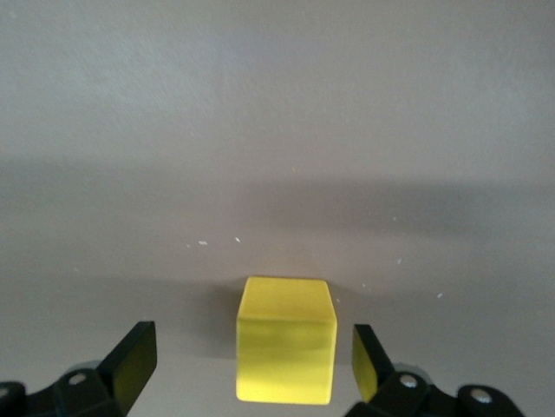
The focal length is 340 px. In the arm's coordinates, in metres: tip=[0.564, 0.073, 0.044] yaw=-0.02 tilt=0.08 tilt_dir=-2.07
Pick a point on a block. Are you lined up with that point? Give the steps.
Block: pixel (286, 317)
Spot straight below the gripper: (258, 328)
Gap right in the image ≈ 0.015 m
Gap up in the image ≈ 0.004 m
Image right, in the arm's axes = (cos(yaw), sin(yaw)) = (cos(-0.02), sin(-0.02)) = (1.000, -0.020)
Image up, in the arm's axes = (-sin(yaw), cos(yaw)) = (0.020, 1.000)
Move = gap right × image right + gap up × image up = 0.015 × (1.000, -0.020) + 0.004 × (0.020, 1.000) = (0.015, 0.004) m
Target = tip + move = (0.564, 0.073) + (0.015, 0.004) = (0.579, 0.077) m
Length of the move = √(0.015² + 0.004²) = 0.016 m
Lined up (within 0.02 m)? 0.016 < 0.02, so yes
